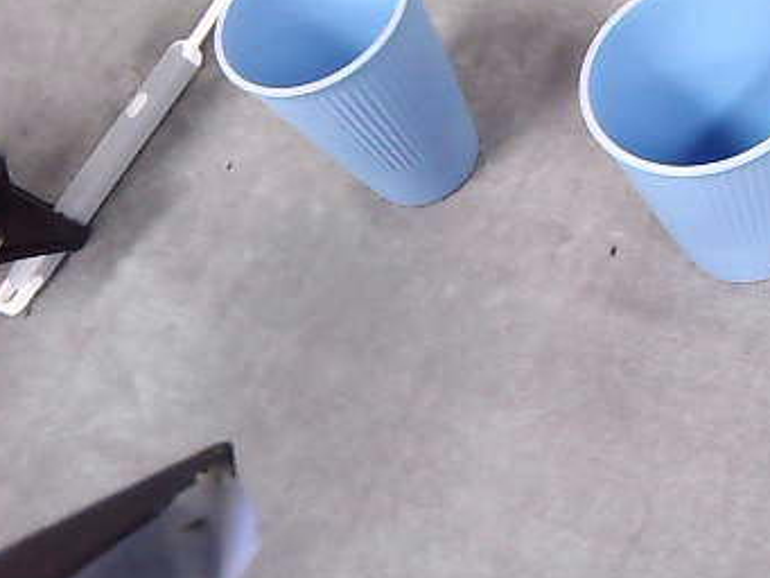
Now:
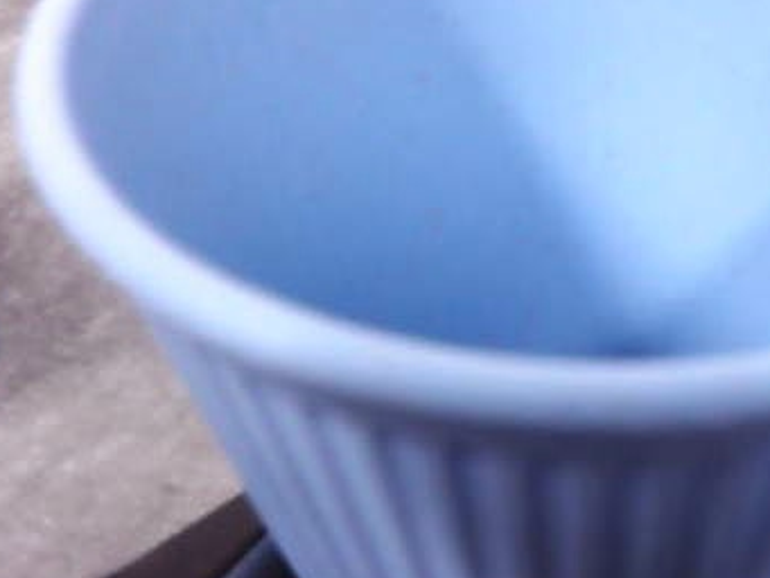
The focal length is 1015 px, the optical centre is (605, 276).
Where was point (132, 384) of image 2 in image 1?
[541, 141]
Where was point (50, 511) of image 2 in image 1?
[530, 194]
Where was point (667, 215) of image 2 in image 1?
[757, 74]
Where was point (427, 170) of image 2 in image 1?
[680, 73]
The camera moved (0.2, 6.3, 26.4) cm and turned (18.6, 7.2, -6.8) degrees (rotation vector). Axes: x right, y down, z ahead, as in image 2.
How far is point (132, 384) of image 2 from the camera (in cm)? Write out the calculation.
In image 1: (541, 141)
Lens distortion: small
Without the rotation = (541, 141) rotated by (-18.6, -7.2, 6.8) degrees = (406, 459)
Shift in x = 406 - 132 = 274 px
Pixels from centre = 406 - 605 = -199 px
Depth = (focal length × move right - pixels from centre × move ahead) / shift = (1015 × 0.2 - (-199) × 26.4) / 274 = (203 - (-5253.6)) / 274 = 5456.6 / 274 = 19.9 cm
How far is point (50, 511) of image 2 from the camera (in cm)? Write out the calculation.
In image 1: (530, 194)
Lens distortion: small
Without the rotation = (530, 194) rotated by (-18.6, -7.2, 6.8) degrees = (386, 513)
Shift in x = 386 - 50 = 336 px
Pixels from centre = 386 - 605 = -219 px
Depth = (focal length × move right - pixels from centre × move ahead) / shift = (1015 × 0.2 - (-219) × 26.4) / 336 = (203 - (-5781.6)) / 336 = 5984.6 / 336 = 17.8 cm
